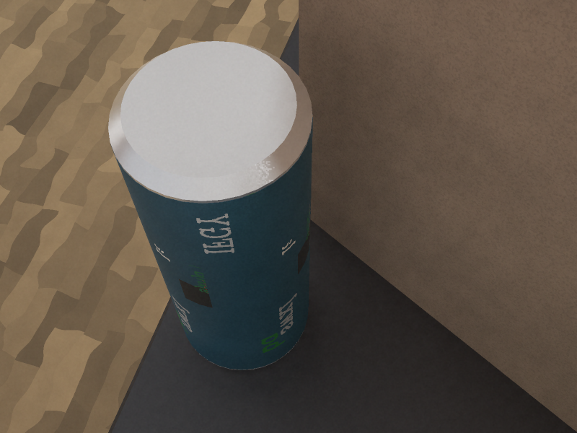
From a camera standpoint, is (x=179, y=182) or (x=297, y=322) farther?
(x=297, y=322)

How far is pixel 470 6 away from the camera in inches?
6.33

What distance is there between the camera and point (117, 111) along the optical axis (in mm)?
174

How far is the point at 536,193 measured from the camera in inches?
7.37

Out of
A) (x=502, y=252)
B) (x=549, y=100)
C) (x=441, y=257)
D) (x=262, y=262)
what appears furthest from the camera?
(x=441, y=257)

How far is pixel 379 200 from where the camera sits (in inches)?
9.97

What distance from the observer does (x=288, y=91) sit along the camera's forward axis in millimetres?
175

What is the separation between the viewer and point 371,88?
211 mm

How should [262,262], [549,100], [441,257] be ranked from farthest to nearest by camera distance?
[441,257], [262,262], [549,100]

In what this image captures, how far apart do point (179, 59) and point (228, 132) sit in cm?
2.9

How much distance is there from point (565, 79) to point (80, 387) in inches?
34.49

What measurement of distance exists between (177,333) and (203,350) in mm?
24

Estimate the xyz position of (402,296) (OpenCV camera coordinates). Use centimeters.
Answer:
(4.9, 3.4, 29.0)

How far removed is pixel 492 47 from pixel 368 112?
2.41 inches

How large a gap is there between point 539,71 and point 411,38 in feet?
0.124

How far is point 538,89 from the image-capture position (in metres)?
0.162

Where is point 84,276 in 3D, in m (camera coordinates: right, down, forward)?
(-0.301, 0.089, 1.002)

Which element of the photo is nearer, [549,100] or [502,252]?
[549,100]

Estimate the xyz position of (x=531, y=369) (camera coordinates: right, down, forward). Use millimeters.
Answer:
(91, 57, 254)

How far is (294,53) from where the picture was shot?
36.5cm

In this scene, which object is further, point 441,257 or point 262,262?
point 441,257

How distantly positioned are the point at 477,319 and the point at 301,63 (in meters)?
0.117

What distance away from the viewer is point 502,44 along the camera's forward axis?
6.35 inches
